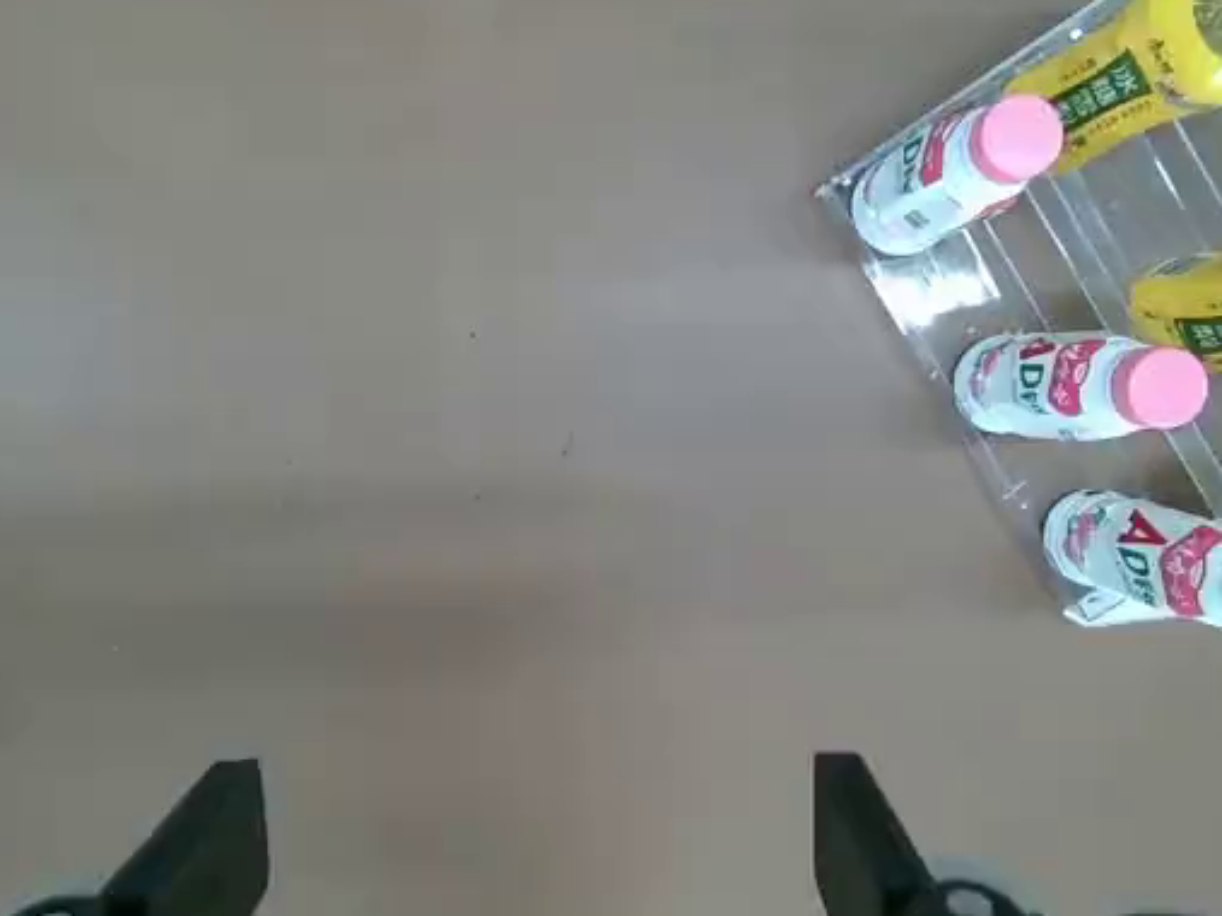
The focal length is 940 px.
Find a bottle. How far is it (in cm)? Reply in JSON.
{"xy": [958, 172], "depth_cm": 46.7}
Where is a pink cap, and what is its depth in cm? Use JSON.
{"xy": [1015, 141], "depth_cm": 43.7}
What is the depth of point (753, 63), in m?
0.632
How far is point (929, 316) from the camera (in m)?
0.641
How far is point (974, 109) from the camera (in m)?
0.459
